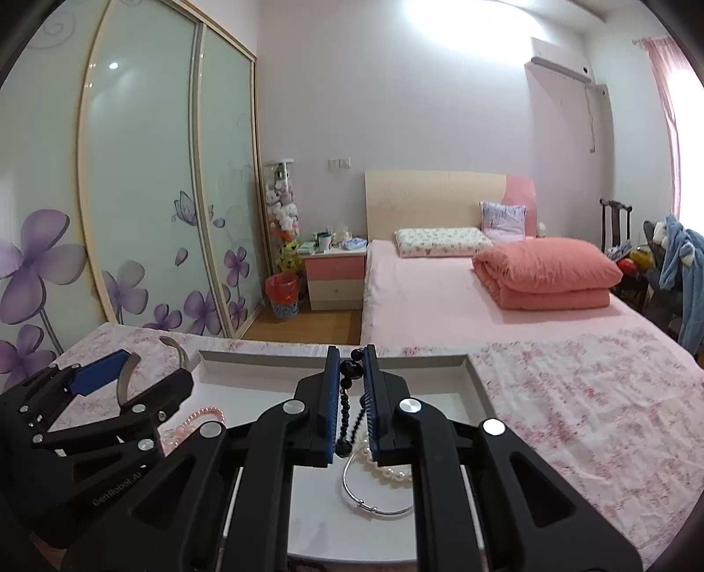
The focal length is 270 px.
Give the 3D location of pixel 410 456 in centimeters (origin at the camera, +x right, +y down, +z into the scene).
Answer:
(1.7, 4.9, 6.5)

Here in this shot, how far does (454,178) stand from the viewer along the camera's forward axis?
188.7 centimetres

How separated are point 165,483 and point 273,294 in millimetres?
1956

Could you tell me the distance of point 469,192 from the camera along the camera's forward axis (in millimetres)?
1901

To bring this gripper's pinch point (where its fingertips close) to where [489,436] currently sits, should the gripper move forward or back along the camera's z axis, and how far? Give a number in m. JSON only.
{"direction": "back", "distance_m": 0.070}

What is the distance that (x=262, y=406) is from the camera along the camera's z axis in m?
0.26

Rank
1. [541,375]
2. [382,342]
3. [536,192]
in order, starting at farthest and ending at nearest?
[536,192]
[382,342]
[541,375]

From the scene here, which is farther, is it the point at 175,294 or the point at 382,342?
the point at 175,294

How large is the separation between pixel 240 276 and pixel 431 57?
233.2cm

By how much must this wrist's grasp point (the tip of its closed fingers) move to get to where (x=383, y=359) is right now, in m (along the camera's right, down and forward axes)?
(0.033, 0.042, 0.151)

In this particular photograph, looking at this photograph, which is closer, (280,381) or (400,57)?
(280,381)

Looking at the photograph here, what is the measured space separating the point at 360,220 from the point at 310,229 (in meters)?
0.42

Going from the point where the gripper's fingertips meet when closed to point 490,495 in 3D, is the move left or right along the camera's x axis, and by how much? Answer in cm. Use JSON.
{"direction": "right", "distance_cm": 3.3}

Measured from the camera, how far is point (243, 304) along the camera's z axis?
1.84 meters

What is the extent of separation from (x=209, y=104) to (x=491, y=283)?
1913 millimetres

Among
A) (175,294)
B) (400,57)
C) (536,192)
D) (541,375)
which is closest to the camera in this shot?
(541,375)

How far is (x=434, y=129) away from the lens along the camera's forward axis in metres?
1.82

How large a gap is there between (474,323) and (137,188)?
1506mm

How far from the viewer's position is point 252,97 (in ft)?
5.75

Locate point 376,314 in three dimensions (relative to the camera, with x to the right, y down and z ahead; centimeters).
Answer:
(10.0, 11.5, 107.0)

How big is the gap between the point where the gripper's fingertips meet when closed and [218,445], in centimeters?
8.1

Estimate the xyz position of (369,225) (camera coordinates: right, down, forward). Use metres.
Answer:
(0.140, -0.465, 2.055)

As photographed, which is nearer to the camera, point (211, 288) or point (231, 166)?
point (211, 288)

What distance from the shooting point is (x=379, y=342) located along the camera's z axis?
2.930 feet

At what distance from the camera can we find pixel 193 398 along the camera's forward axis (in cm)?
25.8

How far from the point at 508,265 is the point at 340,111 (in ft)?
5.65

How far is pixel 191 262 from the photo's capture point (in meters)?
1.29
